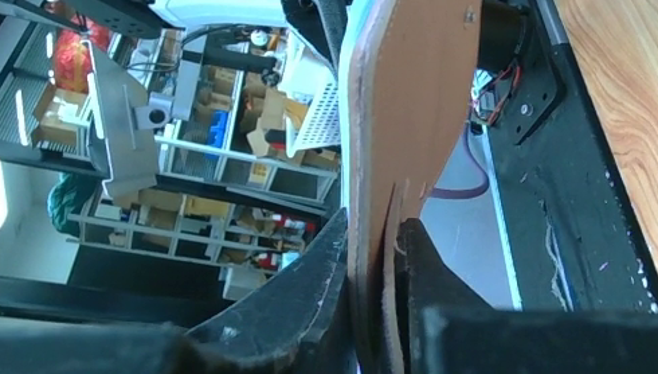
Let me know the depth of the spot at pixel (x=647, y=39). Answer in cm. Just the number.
34.4

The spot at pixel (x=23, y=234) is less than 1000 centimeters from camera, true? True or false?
True

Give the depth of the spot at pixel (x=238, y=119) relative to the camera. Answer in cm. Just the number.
422.3

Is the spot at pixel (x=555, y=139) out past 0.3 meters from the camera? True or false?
True

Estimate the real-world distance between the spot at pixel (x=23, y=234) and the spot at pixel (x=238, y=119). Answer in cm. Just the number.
182.9

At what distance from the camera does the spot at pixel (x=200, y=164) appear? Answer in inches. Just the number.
169.8

